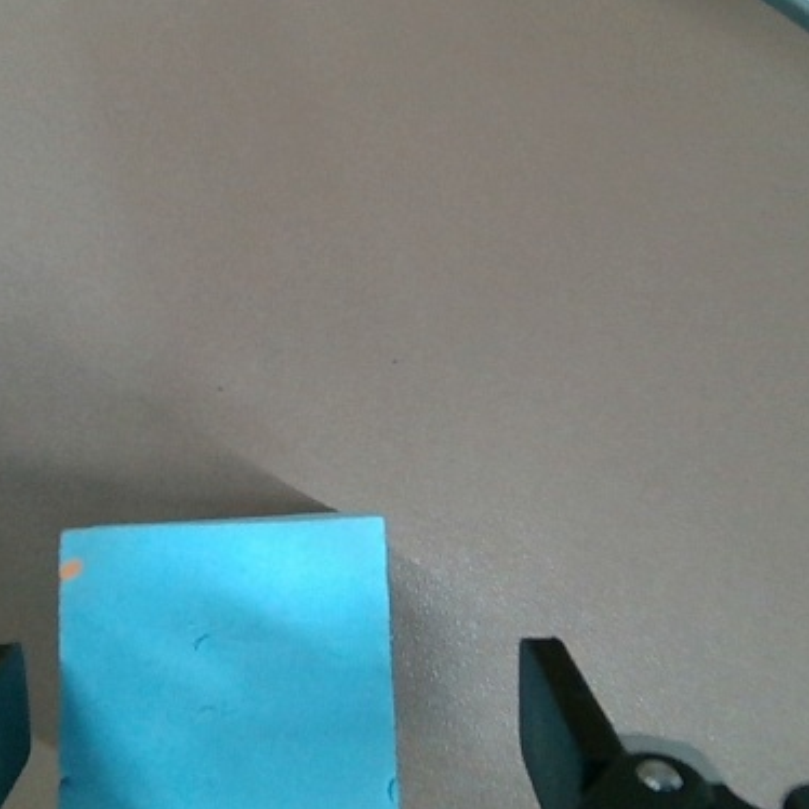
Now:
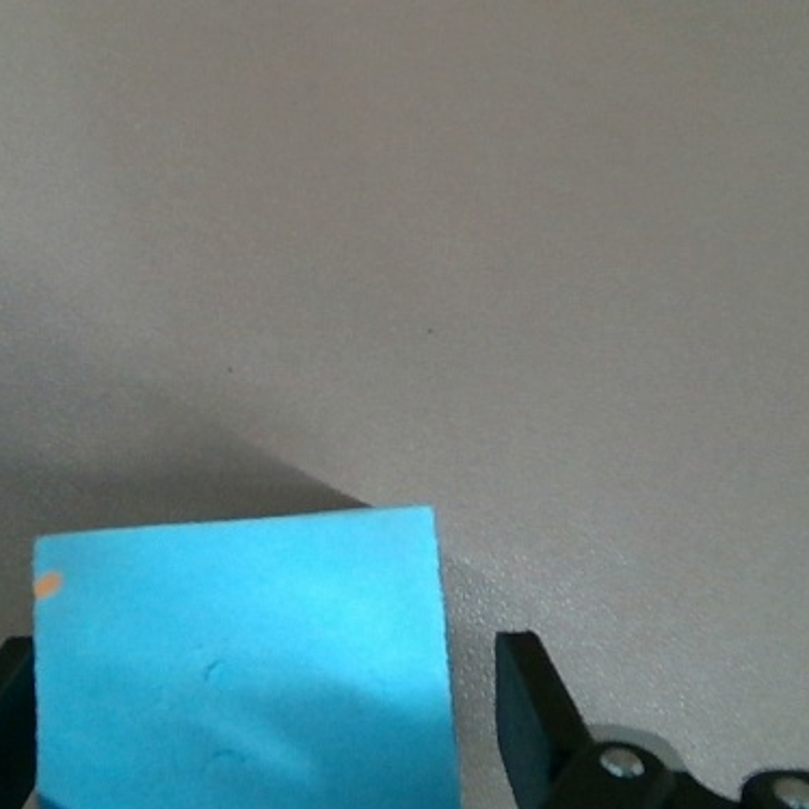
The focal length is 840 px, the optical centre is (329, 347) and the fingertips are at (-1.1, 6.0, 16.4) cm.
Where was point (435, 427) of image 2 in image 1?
[395, 444]
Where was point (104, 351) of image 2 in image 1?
[112, 368]
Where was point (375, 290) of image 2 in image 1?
[349, 323]
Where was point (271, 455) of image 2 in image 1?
[252, 464]
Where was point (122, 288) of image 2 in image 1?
[128, 313]
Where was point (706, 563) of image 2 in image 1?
[621, 569]
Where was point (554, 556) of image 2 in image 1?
[492, 559]
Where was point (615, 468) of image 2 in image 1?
[548, 485]
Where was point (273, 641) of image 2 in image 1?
[251, 621]
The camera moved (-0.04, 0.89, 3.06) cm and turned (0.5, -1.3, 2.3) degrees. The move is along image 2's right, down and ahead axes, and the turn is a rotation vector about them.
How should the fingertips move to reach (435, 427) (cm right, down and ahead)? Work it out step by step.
In image 1: (395, 444)
Lens distortion: small
With the camera's turn undone = (395, 444) rotated by (-0.5, 1.3, -2.3) degrees = (418, 449)
Disparity in y = 449 − 427 = 22 px
Pixels from centre = 449 − 347 = 102 px
Depth = (focal length × move down − pixels from centre × move ahead) ÷ disparity = (840 × 0.89 − 102 × 3.06) ÷ 22 = (747.6 − 312.12) ÷ 22 = 435.48 ÷ 22 = 19.8 cm
Right of the camera = (x − centre x) × depth ÷ focal length = (435 − 329) × 19.8 ÷ 840 = 2.5 cm
Down from the camera = (y − centre y) × depth ÷ focal length = (427 − 347) × 19.8 ÷ 840 = 1.9 cm
Offset = (right, down, depth) − fingertips = (2.5, 1.9, 19.8) − (-1.1, 6.0, 16.4) = (3.6, -4.1, 3.4) cm
Would the fingertips close on that exact spot? no
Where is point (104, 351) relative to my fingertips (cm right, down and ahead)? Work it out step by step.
In image 1: (112, 368)
Lens distortion: small
With the camera's turn undone = (112, 368) rotated by (-0.5, 1.3, -2.3) degrees = (133, 383)
Disparity in y = 383 − 351 = 32 px
Pixels from centre = 383 − 347 = 36 px
Depth = (focal length × move down − pixels from centre × move ahead) ÷ disparity = (840 × 0.89 − 36 × 3.06) ÷ 32 = (747.6 − 110.16) ÷ 32 = 637.44 ÷ 32 = 19.9 cm
Right of the camera = (x − centre x) × depth ÷ focal length = (104 − 329) × 19.9 ÷ 840 = -5.3 cm
Down from the camera = (y − centre y) × depth ÷ focal length = (351 − 347) × 19.9 ÷ 840 = 0.1 cm
Offset = (right, down, depth) − fingertips = (-5.3, 0.1, 19.9) − (-1.1, 6.0, 16.4) = (-4.2, -5.9, 3.5) cm
Would the fingertips close on that exact spot? no
